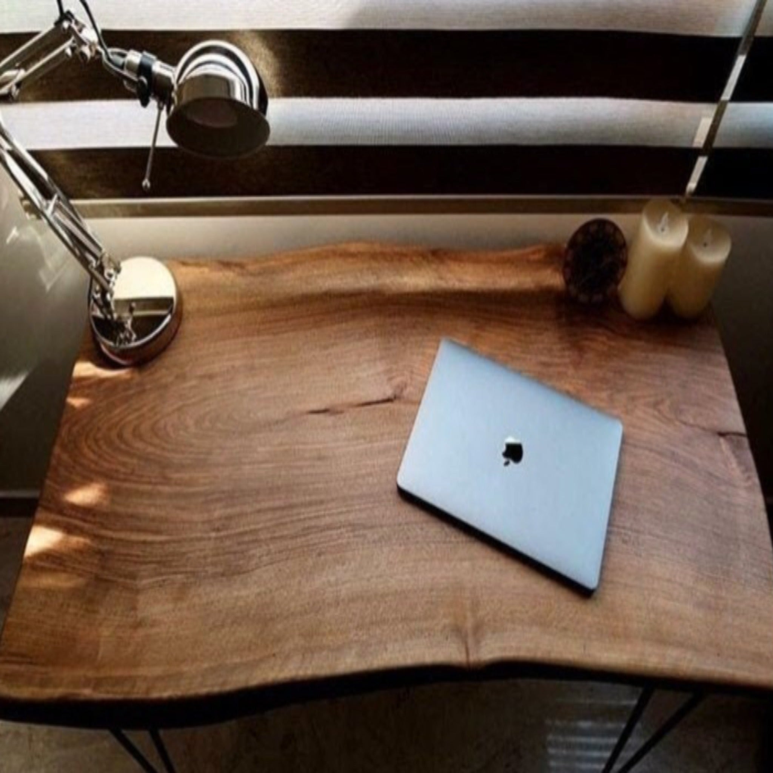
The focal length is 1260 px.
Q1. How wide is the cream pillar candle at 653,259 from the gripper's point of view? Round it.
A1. Around 6 cm, I'd say.

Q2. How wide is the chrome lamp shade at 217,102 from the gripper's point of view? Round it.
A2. Around 13 cm, I'd say.

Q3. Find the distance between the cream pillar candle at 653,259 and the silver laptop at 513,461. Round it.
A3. 33 cm or so.

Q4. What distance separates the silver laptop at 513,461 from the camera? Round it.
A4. The silver laptop at 513,461 sits about 162 cm away.

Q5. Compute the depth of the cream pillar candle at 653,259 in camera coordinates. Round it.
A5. 167 cm from the camera.

